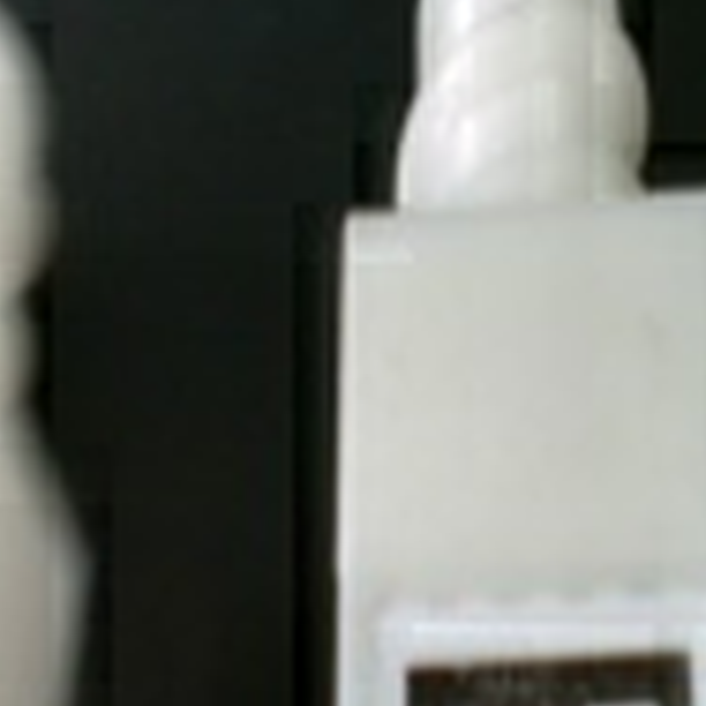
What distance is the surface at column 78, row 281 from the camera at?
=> roughly 0.141 meters
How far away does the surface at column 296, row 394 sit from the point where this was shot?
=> roughly 0.131 meters
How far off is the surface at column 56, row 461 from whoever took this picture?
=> roughly 0.133 meters
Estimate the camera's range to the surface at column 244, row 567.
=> roughly 0.125 meters
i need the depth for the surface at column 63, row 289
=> roughly 0.141 meters
